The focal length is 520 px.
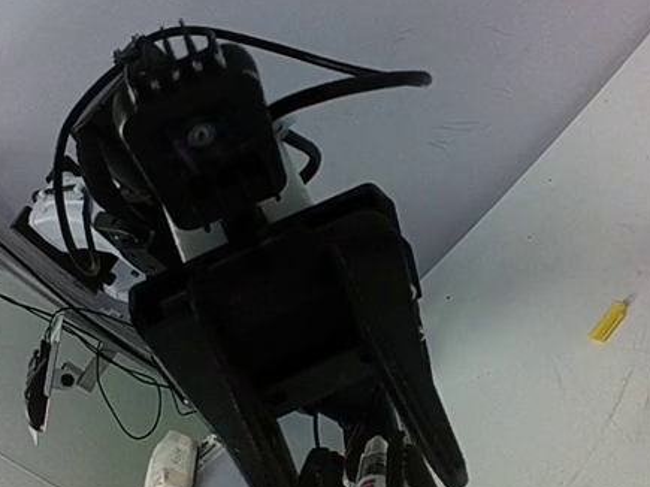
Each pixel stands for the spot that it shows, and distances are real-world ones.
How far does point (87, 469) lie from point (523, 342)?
1.472 metres

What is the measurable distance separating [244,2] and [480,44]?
0.988 feet

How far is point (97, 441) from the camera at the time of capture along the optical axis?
4.490ft

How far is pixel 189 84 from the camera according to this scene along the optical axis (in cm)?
11.3

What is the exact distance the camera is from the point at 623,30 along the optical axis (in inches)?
23.34

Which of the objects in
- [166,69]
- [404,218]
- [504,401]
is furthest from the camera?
[404,218]

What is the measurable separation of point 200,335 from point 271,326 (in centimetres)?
2.7

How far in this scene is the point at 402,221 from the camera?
709mm

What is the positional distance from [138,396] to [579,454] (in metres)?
0.719

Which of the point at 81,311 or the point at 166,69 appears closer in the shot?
the point at 166,69

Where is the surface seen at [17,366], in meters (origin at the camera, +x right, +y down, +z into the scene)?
(-0.874, 0.358, 1.261)

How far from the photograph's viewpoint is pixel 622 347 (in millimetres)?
381

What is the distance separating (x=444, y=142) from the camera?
25.93 inches

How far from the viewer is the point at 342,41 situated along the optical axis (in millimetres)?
595

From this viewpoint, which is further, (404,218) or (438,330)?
(404,218)

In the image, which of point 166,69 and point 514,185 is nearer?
point 166,69

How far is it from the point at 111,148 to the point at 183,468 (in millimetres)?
841

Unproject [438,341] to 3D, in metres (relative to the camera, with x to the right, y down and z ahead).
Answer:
(0.137, 0.120, 0.608)

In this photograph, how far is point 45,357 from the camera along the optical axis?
693 millimetres

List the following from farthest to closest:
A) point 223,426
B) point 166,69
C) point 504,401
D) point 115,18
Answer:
point 115,18 > point 504,401 > point 223,426 > point 166,69

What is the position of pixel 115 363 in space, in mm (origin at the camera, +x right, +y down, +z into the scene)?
(-348, 202, 796)

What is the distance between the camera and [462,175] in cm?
68.0

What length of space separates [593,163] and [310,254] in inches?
20.06
